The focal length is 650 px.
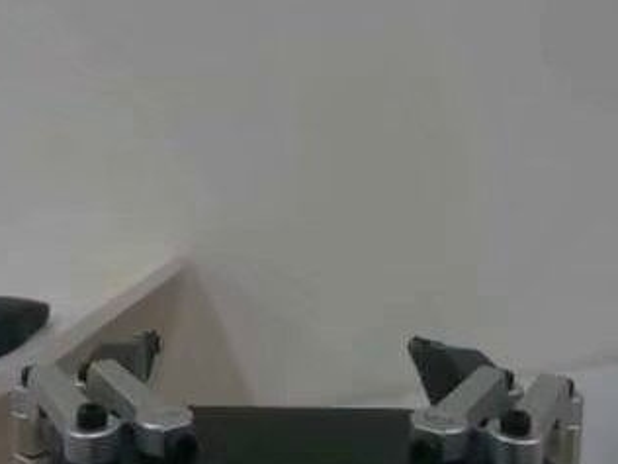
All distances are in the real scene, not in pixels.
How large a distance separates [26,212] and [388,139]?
1.413 ft

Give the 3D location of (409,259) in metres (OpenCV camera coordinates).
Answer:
(0.104, 0.028, 0.689)

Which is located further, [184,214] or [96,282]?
[184,214]

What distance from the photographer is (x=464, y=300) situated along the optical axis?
0.690 m

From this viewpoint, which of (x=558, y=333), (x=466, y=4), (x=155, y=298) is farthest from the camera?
(x=155, y=298)

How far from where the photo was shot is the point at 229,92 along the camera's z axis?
679mm

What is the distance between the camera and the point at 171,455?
0.507ft

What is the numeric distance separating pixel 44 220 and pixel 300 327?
32.7 centimetres

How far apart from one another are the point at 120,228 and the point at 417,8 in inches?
15.79

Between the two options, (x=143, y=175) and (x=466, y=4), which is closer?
(x=466, y=4)

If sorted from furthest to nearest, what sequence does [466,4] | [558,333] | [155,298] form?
1. [155,298]
2. [558,333]
3. [466,4]

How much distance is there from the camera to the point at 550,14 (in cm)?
62.2

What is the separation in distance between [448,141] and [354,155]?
0.095 meters

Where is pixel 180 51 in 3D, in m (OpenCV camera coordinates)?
(-0.138, -0.193, 0.676)

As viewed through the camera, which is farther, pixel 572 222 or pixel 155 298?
pixel 155 298

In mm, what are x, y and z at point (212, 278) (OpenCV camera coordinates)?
(-111, 52, 727)

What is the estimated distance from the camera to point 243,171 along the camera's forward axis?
2.279 ft

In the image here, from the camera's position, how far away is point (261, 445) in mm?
160

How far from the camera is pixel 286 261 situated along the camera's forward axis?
70.9cm

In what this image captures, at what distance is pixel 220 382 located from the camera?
0.754m

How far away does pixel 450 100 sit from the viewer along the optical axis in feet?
2.132

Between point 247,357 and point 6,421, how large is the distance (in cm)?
34.4

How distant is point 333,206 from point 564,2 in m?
0.296
